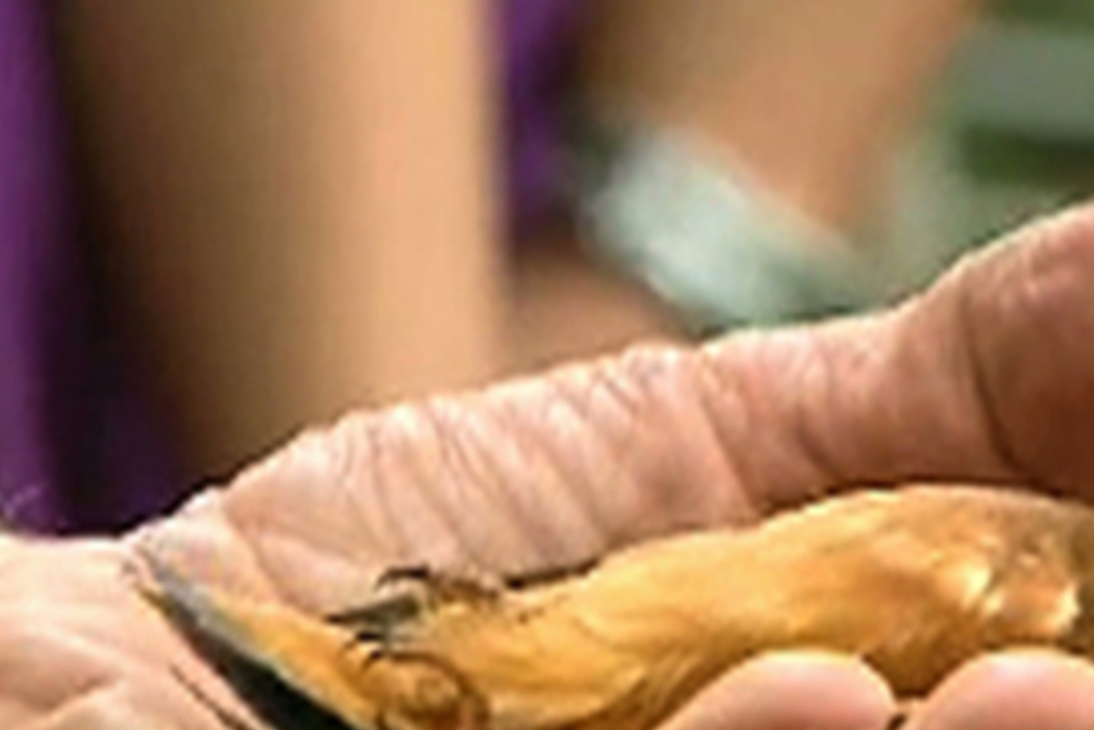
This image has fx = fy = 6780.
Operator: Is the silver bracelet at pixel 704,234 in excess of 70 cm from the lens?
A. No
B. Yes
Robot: B
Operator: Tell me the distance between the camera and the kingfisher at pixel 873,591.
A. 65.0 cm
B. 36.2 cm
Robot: A
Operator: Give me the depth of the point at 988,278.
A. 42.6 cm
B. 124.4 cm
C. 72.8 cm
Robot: C
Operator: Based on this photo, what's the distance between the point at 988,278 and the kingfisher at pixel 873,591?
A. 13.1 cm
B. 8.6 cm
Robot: B
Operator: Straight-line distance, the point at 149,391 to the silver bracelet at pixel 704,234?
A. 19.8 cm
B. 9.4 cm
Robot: B
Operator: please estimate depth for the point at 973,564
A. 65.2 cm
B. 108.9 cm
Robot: A
